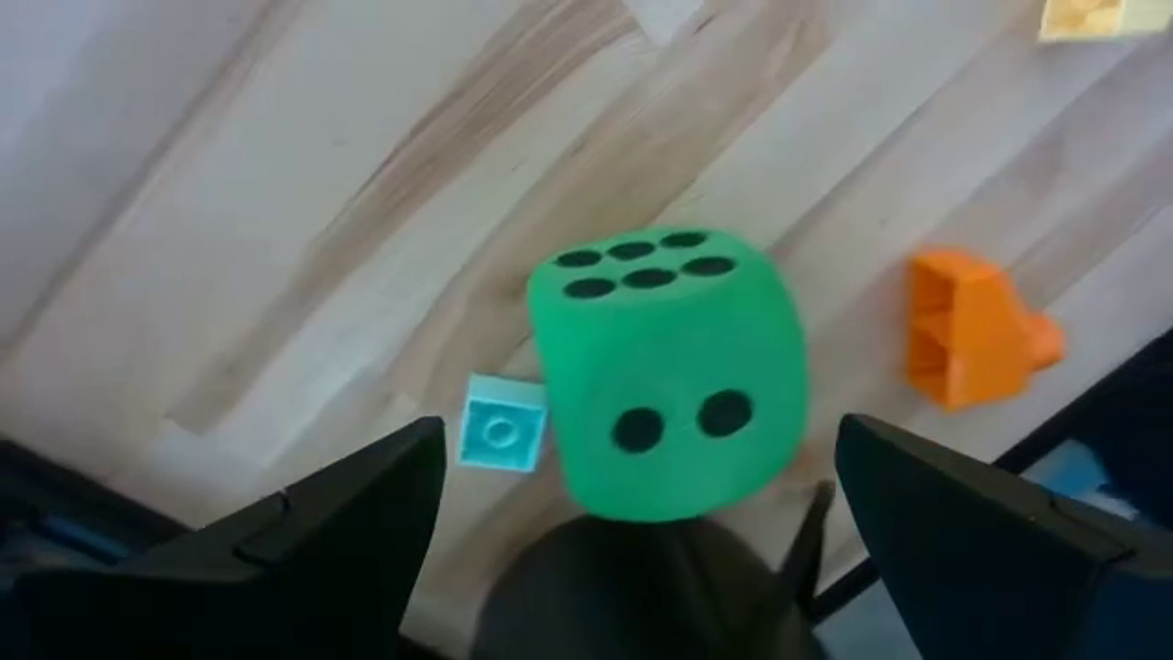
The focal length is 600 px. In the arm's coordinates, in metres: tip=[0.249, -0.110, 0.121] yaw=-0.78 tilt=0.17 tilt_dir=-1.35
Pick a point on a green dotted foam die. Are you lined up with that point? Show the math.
Green dotted foam die: at (662, 305)
Going straight down, the gripper lands at: (605, 332)
Error right in the picture ≈ 0.015 m
Error up in the picture ≈ 0.006 m
Picture right, in the arm's axes = (cos(yaw), sin(yaw)) = (cos(-0.78), sin(-0.78)) = (0.711, -0.703)
Picture up, in the arm's axes = (-sin(yaw), cos(yaw)) = (0.703, 0.711)
Move = error right · picture right + error up · picture up = 0.015 · (0.711, -0.703) + 0.006 · (0.703, 0.711) = (0.015, -0.006) m
Target = tip + move = (0.249, -0.110) + (0.015, -0.006) = (0.264, -0.116) m
Length of the move = √(0.015² + (-0.006)²) = 0.016 m
Lined up (within 0.02 m)? 0.016 < 0.02, so yes
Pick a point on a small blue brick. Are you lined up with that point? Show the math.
Small blue brick: at (503, 429)
Going straight down, the gripper lands at: (605, 332)
Error right in the picture ≈ -0.030 m
Error up in the picture ≈ -0.072 m
Picture right, in the arm's axes = (cos(yaw), sin(yaw)) = (cos(-0.78), sin(-0.78)) = (0.711, -0.703)
Picture up, in the arm's axes = (-sin(yaw), cos(yaw)) = (0.703, 0.711)
Move = error right · picture right + error up · picture up = -0.030 · (0.711, -0.703) + (-0.072) · (0.703, 0.711) = (-0.072, -0.030) m
Target = tip + move = (0.249, -0.110) + (-0.072, -0.030) = (0.177, -0.140) m
Length of the move = √((-0.072)² + (-0.030)²) = 0.078 m
Lined up (within 0.02 m)? 0.078 ≥ 0.02, so no
